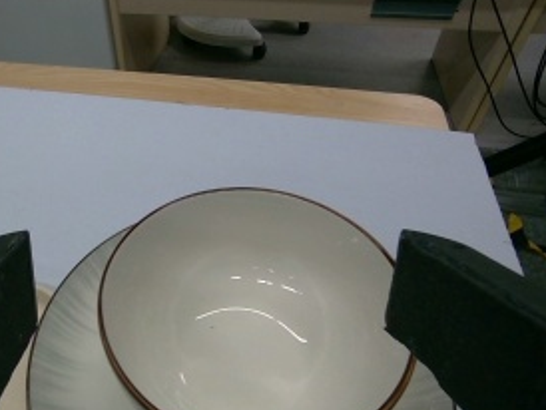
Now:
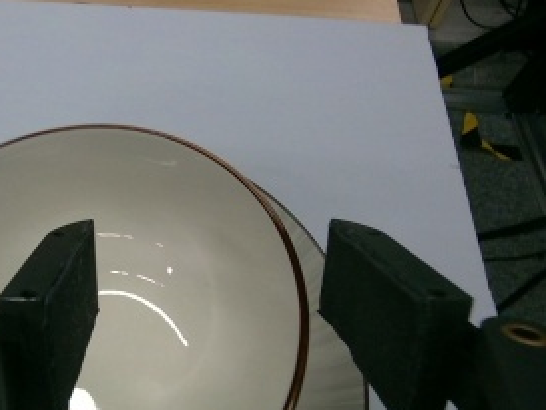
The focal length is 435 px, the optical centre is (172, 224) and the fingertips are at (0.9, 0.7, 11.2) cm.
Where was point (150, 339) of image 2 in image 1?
[277, 346]
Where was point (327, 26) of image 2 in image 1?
[389, 131]
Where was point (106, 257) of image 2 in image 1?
[246, 284]
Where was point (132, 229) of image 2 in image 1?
[272, 267]
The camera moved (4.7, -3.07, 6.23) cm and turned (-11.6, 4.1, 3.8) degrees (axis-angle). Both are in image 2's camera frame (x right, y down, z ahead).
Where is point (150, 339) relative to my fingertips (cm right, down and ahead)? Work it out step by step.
In image 1: (277, 346)
Lens distortion: small
Corrected for the turn = (277, 346) rotated by (11.6, -4.1, -3.8) degrees = (246, 248)
Shift in x = 246 - 150 = 96 px
Pixels from centre = 246 - 172 = 74 px
Depth = (focal length * move right - pixels from centre * move ahead) / shift = (435 * 4.7 - 74 * 6.23) / 96 = (2044.5 - 461.02) / 96 = 1583.48 / 96 = 16.5 cm
Right of the camera = (x - centre x) * depth / focal length = (150 - 172) * 16.5 / 435 = -0.8 cm
Down from the camera = (y - centre y) * depth / focal length = (339 - 224) * 16.5 / 435 = 4.4 cm
Offset = (right, down, depth) - fingertips = (-0.8, 4.4, 16.5) - (0.9, 0.7, 11.2) = (-1.7, 3.7, 5.3) cm
Between the fingers? no
